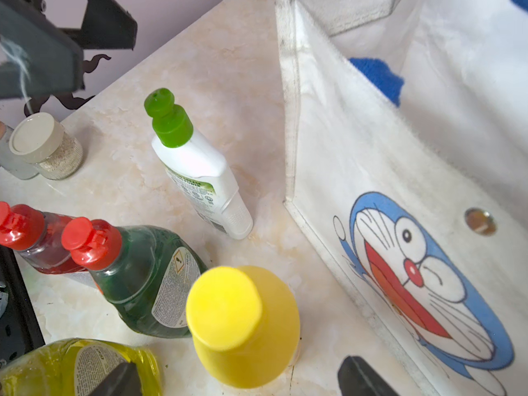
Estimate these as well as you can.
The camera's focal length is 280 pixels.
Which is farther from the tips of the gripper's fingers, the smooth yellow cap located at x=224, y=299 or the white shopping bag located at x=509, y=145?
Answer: the white shopping bag
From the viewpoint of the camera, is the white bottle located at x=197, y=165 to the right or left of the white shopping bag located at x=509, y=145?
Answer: left
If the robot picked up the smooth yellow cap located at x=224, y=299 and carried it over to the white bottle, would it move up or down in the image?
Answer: up
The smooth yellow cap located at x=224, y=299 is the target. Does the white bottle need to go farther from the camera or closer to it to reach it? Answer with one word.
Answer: closer
